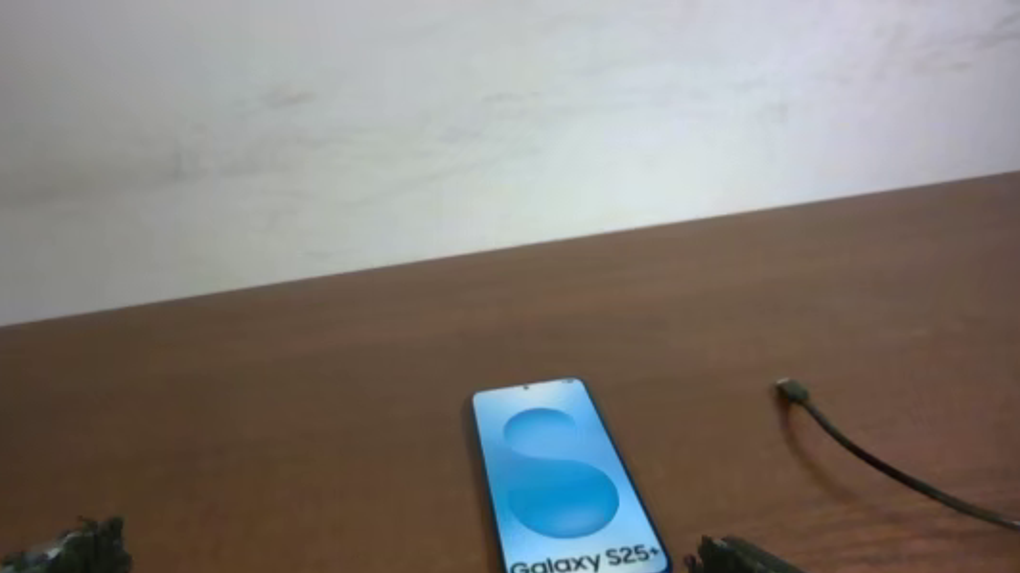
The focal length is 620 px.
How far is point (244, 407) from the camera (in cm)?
44.6
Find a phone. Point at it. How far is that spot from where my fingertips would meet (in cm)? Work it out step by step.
Where the fingertips would meet: at (415, 566), depth ≈ 9.5 cm
Phone: at (583, 549), depth ≈ 29.5 cm
Forward = object depth - fingertip depth = 29.5 - 9.5 = 20.0 cm
Right of the fingertips ≈ 7.8 cm
Down from the fingertips ≈ 6.3 cm
Distance = sqrt(forward^2 + right^2 + down^2) = sqrt(20.0^2 + 7.8^2 + 6.3^2) = 22.4 cm
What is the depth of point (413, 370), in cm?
45.8
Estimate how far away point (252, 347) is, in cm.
52.1
